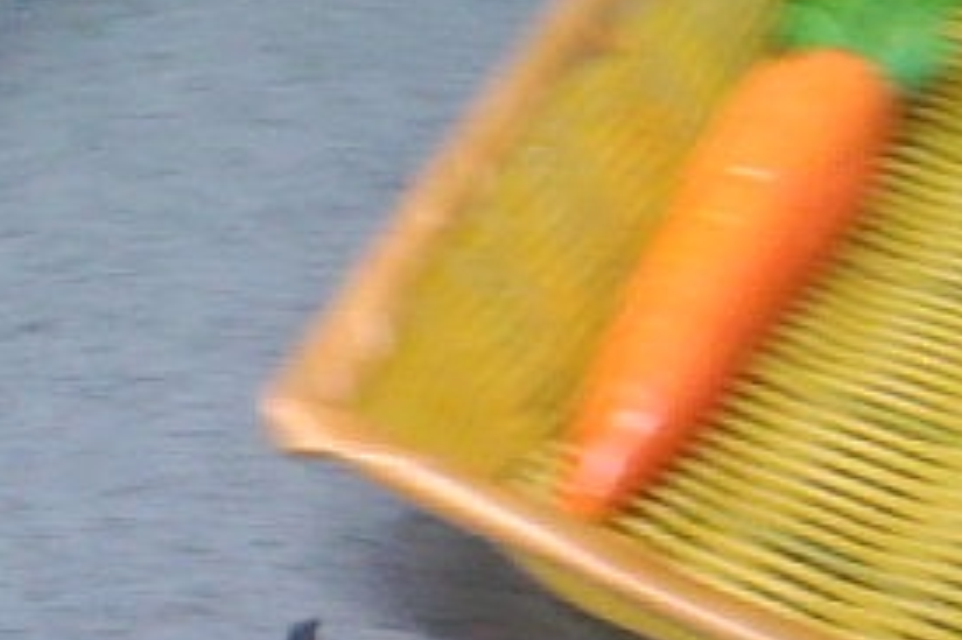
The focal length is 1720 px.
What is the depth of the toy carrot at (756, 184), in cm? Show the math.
True size ~ 3.9 cm
Edge pixels: (693, 146), (843, 236)
Apparent size = sqrt((843 - 693)**2 + (236 - 146)**2) = 175 px
Depth = focal length * true size / apparent size = 1720 * 3.9 / 175 = 38.3 cm
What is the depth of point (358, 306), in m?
0.335
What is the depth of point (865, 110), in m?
0.402
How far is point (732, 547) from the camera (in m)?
0.363
